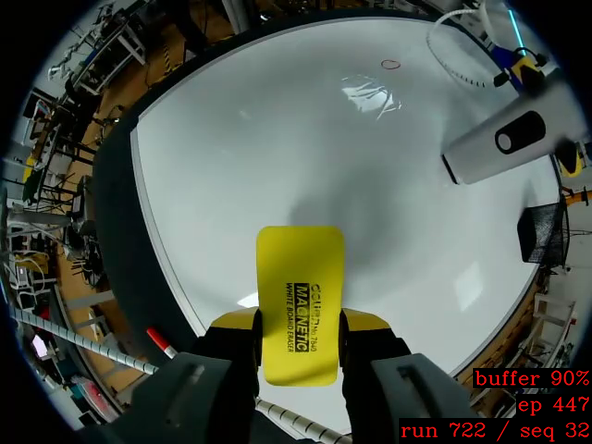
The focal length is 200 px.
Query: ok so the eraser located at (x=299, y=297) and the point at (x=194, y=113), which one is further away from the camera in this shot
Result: point at (x=194, y=113)
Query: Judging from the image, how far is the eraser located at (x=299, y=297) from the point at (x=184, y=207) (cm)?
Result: 16.1
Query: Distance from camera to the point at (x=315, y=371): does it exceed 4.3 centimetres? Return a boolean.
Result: True
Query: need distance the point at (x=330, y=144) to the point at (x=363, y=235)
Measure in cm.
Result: 9.2
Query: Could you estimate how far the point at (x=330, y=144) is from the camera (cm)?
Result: 17.7
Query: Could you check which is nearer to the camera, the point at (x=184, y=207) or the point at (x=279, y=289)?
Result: point at (x=279, y=289)
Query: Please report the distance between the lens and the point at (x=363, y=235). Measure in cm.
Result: 17.0
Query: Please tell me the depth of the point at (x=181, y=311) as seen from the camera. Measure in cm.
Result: 18.0
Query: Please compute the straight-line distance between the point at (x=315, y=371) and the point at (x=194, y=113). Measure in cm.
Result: 28.8
